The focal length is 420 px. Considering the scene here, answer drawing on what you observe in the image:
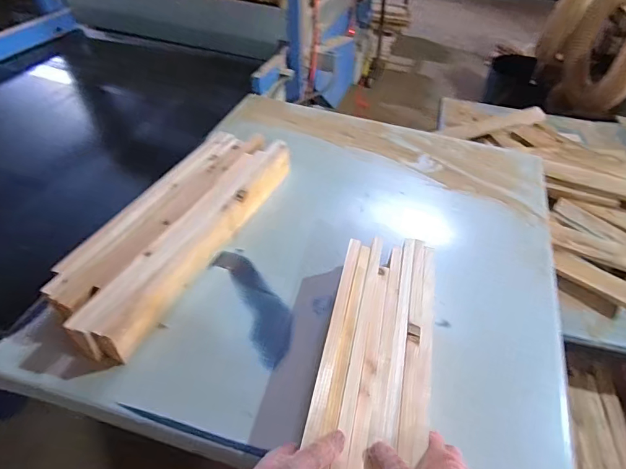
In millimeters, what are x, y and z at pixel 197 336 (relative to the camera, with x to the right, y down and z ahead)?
(-179, 161, 675)

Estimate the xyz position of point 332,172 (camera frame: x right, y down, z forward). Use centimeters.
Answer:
(4.6, -14.2, 96.2)

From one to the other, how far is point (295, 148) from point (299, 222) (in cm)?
23.1

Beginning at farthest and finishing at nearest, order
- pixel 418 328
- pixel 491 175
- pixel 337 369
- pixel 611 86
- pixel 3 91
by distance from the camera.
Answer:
pixel 611 86, pixel 3 91, pixel 491 175, pixel 418 328, pixel 337 369

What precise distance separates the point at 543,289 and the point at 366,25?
177.7 cm

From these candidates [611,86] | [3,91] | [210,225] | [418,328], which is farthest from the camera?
[611,86]

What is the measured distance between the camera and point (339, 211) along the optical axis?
2.894 ft

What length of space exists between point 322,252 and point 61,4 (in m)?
1.39

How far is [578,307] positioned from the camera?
3.371 ft

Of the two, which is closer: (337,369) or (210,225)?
(337,369)

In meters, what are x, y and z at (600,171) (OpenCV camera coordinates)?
(0.874, -0.193, 1.198)

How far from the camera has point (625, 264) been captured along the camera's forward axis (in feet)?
3.36

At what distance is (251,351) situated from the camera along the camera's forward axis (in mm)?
655

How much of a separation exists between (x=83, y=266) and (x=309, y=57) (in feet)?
3.19

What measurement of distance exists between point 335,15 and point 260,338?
1681 millimetres

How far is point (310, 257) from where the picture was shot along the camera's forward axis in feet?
2.60

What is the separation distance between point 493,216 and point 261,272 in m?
0.51

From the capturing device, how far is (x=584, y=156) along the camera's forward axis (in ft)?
4.10

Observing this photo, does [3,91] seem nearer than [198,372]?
No

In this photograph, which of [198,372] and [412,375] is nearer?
[412,375]

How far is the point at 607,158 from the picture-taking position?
1212mm

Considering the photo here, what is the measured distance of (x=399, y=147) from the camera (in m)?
1.06

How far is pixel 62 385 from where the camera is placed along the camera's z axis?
0.62 meters
